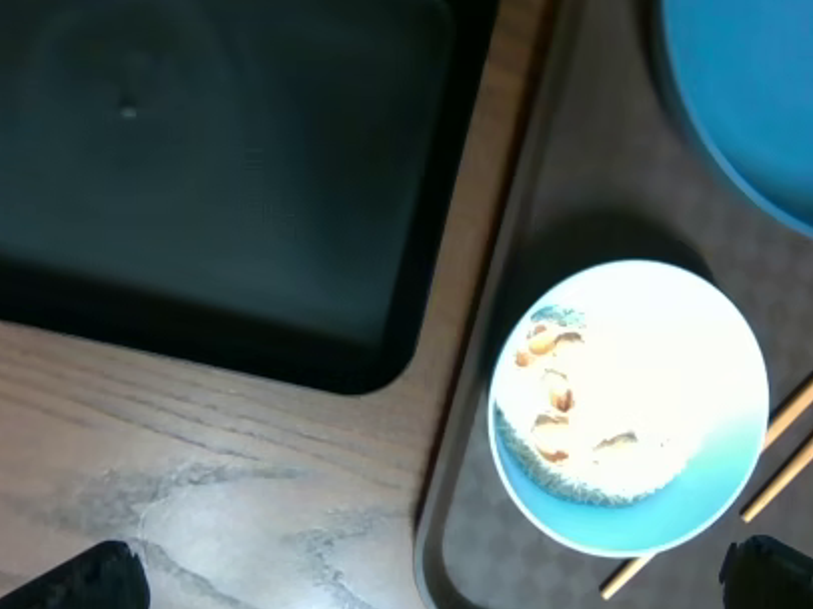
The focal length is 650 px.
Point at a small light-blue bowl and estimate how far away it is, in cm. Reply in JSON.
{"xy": [693, 327], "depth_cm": 27.8}
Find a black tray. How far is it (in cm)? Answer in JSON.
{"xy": [133, 165], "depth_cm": 26.8}
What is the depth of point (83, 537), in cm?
27.8
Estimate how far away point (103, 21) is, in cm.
26.2
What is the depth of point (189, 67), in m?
0.269
